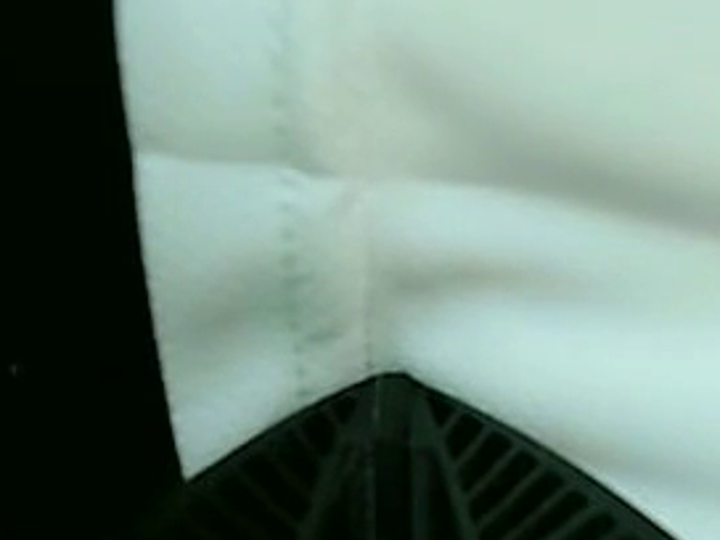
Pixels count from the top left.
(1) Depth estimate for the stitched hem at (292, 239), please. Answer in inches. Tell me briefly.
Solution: In this image, the depth of the stitched hem at (292, 239) is roughly 5.7 inches.
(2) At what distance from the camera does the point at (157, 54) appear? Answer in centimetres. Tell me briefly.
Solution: Measured from the camera, the point at (157, 54) is 14.2 centimetres away.
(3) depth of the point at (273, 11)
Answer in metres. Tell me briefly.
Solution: Seen from the camera, the point at (273, 11) lies at a depth of 0.136 metres.
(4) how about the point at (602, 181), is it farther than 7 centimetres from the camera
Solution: yep
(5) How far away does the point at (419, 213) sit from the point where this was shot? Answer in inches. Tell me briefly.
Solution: Looking through the camera, the point at (419, 213) is about 5.6 inches away.
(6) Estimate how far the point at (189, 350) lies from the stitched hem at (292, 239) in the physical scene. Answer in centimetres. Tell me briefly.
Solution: As the crow flies, the stitched hem at (292, 239) to the point at (189, 350) is 2.0 centimetres.
